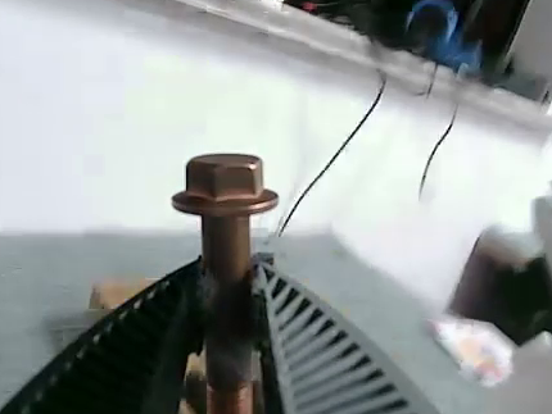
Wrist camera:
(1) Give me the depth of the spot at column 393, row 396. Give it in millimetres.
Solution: Roughly 89 mm
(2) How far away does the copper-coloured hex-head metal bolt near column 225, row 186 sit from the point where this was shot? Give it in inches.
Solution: Roughly 4.6 in
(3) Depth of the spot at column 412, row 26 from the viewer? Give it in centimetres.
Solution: Roughly 89.2 cm
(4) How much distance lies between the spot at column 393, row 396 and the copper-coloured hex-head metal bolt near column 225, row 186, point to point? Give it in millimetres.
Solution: Roughly 50 mm
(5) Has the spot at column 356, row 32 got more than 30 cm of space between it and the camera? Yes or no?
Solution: Yes
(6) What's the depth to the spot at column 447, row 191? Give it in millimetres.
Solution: Roughly 1042 mm
